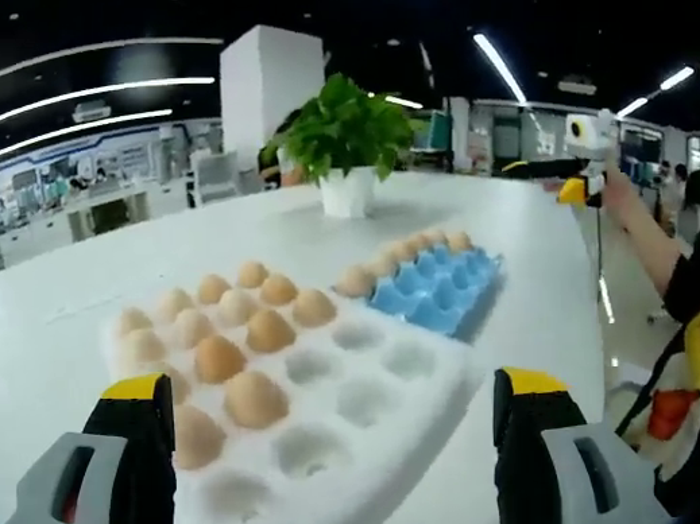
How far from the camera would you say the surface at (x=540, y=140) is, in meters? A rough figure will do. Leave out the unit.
4.40
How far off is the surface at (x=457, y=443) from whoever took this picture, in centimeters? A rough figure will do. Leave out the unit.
16
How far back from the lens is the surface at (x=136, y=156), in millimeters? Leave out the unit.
4368
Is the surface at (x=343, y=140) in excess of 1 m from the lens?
Nope
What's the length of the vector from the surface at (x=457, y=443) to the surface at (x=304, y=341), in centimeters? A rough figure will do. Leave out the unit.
15
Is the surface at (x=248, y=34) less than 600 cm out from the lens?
Yep
